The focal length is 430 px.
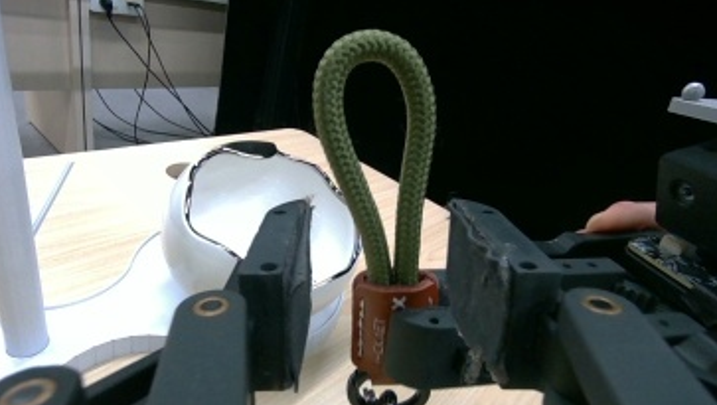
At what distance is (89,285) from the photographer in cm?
30.7

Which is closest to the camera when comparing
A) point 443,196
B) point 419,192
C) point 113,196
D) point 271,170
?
point 419,192

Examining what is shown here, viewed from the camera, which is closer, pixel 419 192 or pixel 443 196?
pixel 419 192

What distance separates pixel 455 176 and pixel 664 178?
0.975m

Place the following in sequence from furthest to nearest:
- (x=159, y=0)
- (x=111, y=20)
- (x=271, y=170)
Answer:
1. (x=159, y=0)
2. (x=111, y=20)
3. (x=271, y=170)

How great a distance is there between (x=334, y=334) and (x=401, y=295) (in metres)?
0.220

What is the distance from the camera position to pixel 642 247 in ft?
0.518

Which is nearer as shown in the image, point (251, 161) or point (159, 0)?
point (251, 161)

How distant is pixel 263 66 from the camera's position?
1.428m

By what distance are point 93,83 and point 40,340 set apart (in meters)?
1.549

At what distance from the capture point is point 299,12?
1326 millimetres

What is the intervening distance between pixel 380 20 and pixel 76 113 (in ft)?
3.751

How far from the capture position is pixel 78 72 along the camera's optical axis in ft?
4.693

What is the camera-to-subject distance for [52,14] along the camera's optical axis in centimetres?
132.0

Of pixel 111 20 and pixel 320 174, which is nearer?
pixel 320 174

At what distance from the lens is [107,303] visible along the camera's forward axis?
0.914 feet

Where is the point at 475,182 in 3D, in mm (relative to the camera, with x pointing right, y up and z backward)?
(290, 49, -1080)

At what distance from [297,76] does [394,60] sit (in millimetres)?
1396

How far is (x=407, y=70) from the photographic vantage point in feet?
0.293

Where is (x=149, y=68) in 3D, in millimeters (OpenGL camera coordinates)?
(-782, 502, -1575)

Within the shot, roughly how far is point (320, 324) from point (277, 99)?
1191 mm

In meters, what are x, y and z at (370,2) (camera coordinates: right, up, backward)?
(0.032, 0.548, -1.176)

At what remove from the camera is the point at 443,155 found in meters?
1.123
